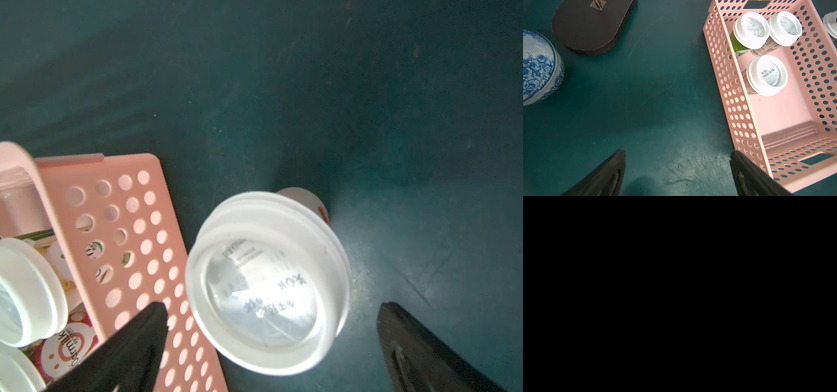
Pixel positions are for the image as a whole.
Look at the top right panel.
camera range to the basket at pixel (735,95):
19.9 cm.
gripper lateral delta to the basket at pixel (735,95):
10.3 cm to the right.
